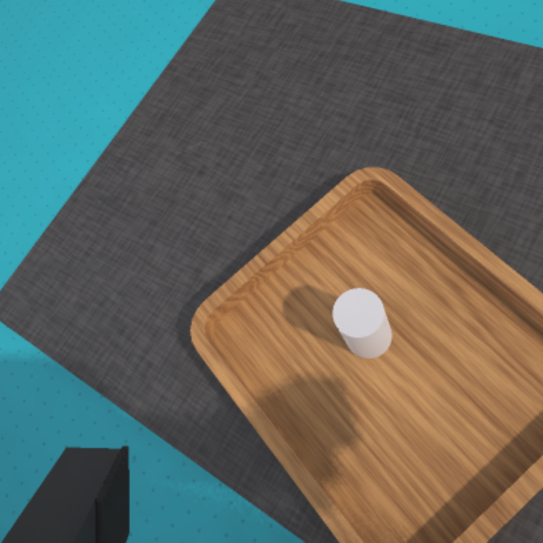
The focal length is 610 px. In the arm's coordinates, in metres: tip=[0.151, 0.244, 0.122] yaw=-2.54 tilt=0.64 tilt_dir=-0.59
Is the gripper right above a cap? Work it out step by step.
Cap: at (363, 323)
Going straight down, the gripper lands at: (389, 512)
Error right in the image: about -0.002 m
Error up in the image: about 0.063 m
Image right, in the arm's axes = (cos(yaw), sin(yaw)) = (cos(-2.54), sin(-2.54)) = (-0.824, -0.566)
Image up, in the arm's axes = (-sin(yaw), cos(yaw)) = (0.566, -0.824)
Move = error right * image right + error up * image up = -0.002 * (-0.824, -0.566) + 0.063 * (0.566, -0.824) = (0.037, -0.051) m
Goal = tip + move = (0.151, 0.244) + (0.037, -0.051) = (0.188, 0.193) m
Length of the move = sqrt(0.037^2 + (-0.051)^2) = 0.063 m
Lined up (within 0.02 m)? 0.063 >= 0.02, so no
